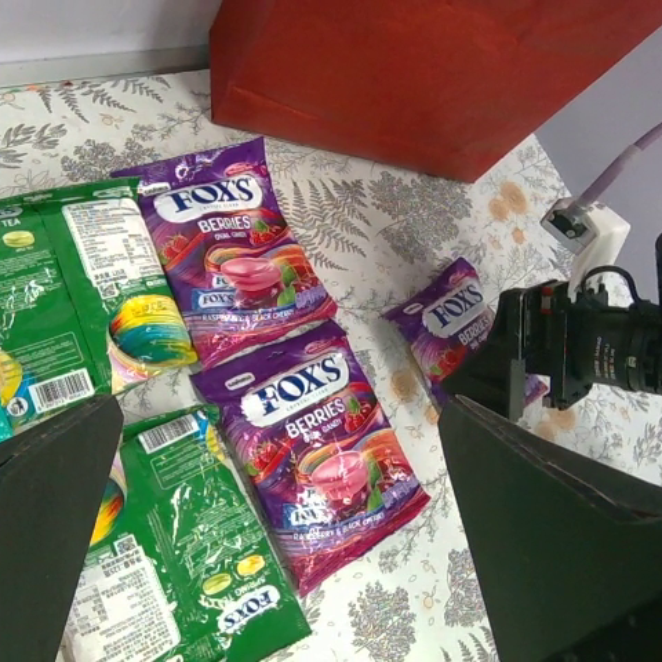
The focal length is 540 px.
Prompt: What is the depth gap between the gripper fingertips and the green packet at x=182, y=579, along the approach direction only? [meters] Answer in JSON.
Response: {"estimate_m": 0.013}

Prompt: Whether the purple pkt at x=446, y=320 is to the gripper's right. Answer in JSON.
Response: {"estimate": true}

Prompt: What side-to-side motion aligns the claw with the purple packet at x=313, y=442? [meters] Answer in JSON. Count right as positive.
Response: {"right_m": 0.020}

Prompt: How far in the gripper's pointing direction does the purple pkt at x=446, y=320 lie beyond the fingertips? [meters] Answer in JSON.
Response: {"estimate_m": 0.244}

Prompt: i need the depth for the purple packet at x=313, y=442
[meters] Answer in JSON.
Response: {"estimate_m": 0.400}

